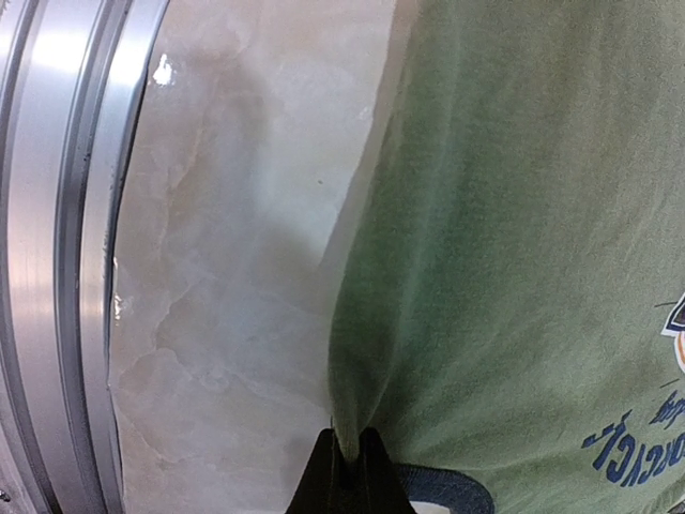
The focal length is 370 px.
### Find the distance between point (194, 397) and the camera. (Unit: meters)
0.098 meters.

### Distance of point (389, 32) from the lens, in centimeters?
7.6 centimeters.

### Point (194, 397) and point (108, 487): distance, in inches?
3.0 inches.

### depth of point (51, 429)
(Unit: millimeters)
97 millimeters.

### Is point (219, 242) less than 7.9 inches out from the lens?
Yes.

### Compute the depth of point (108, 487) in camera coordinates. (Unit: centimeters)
10.7 centimeters.

